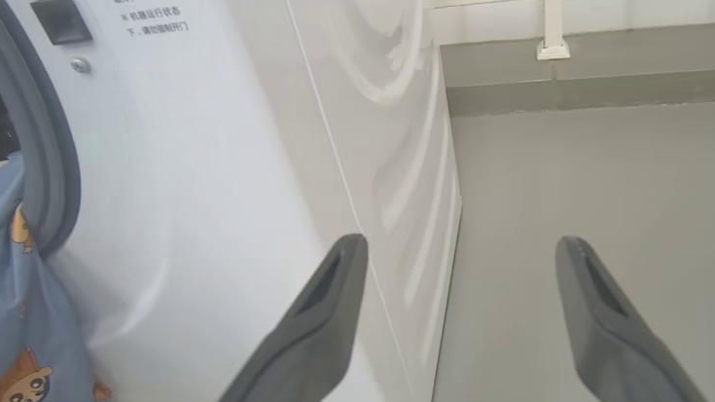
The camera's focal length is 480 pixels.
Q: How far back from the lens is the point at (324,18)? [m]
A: 0.294
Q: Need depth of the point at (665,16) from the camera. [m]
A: 1.016
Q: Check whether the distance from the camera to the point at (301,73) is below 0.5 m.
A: Yep
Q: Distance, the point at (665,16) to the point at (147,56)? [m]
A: 1.194
